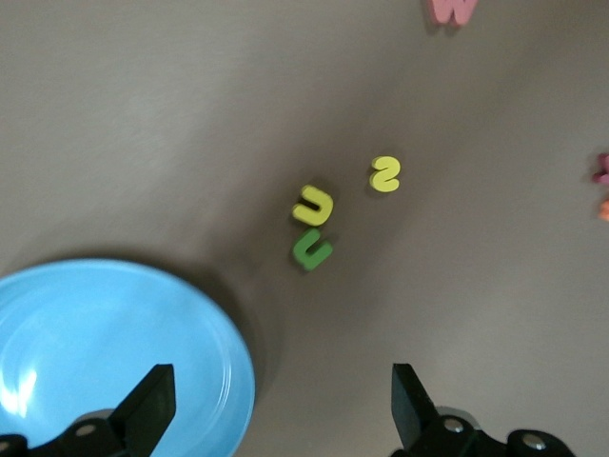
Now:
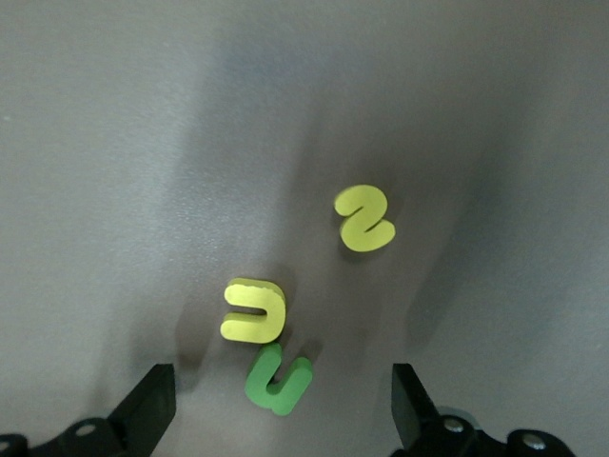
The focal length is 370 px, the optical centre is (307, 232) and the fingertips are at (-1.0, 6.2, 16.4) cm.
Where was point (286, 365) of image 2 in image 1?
[319, 241]
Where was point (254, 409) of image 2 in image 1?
[292, 264]
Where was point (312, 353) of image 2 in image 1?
[332, 240]
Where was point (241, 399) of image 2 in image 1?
[286, 255]
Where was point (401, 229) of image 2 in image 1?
[402, 185]
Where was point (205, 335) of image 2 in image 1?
[278, 212]
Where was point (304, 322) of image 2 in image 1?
[334, 221]
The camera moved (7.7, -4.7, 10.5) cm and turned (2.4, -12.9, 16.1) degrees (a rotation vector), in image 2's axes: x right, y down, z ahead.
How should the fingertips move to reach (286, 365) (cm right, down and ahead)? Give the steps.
Same point in image 1: (319, 241)
Lens distortion: small
Without the rotation = (319, 241) rotated by (-2.4, 12.9, -16.1) degrees = (408, 241)
Disparity in y = 241 - 365 = -124 px
Pixels from centre = 241 - 232 = 9 px
Depth = (focal length · move down - pixels from centre · move ahead) / disparity = (370 · (-4.7) - 9 · 10.5) / (-124) = (-1739 - 94.5) / (-124) = -1833.5 / (-124) = 14.8 cm
Right of the camera = (x - centre x) · depth / focal length = (286 - 307) · 14.8 / 370 = -0.8 cm
Down from the camera = (y - centre y) · depth / focal length = (365 - 232) · 14.8 / 370 = 5.3 cm
From the fingertips = (right, down, depth) - fingertips = (-0.8, 5.3, 14.8) - (-1.0, 6.2, 16.4) = (0.2, -0.9, -1.6) cm
Would the fingertips close on that exact spot? maybe
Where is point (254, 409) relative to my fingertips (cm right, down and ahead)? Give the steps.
Same point in image 1: (292, 264)
Lens distortion: small
Without the rotation = (292, 264) rotated by (-2.4, 12.9, -16.1) degrees = (387, 271)
Disparity in y = 271 - 409 = -138 px
Pixels from centre = 271 - 232 = 39 px
Depth = (focal length · move down - pixels from centre · move ahead) / disparity = (370 · (-4.7) - 39 · 10.5) / (-138) = (-1739 - 409.5) / (-138) = -2148.5 / (-138) = 15.6 cm
Right of the camera = (x - centre x) · depth / focal length = (254 - 307) · 15.6 / 370 = -2.2 cm
Down from the camera = (y - centre y) · depth / focal length = (409 - 232) · 15.6 / 370 = 7.5 cm
From the fingertips = (right, down, depth) - fingertips = (-2.2, 7.5, 15.6) - (-1.0, 6.2, 16.4) = (-1.2, 1.3, -0.8) cm
Would the fingertips close on that exact spot? maybe
